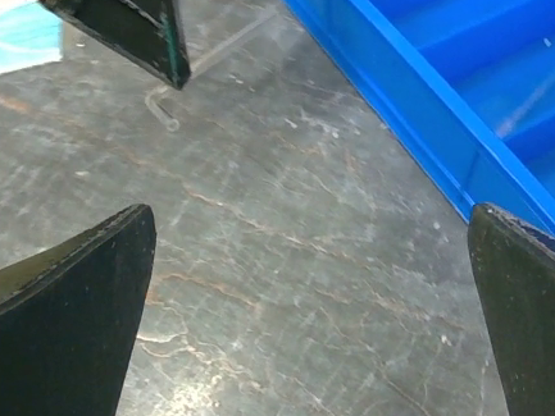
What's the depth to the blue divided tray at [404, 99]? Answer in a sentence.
Relative to the camera, the blue divided tray sits at a depth of 36.2 cm.
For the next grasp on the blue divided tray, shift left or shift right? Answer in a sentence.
From the hand's current position, the blue divided tray is to the right.
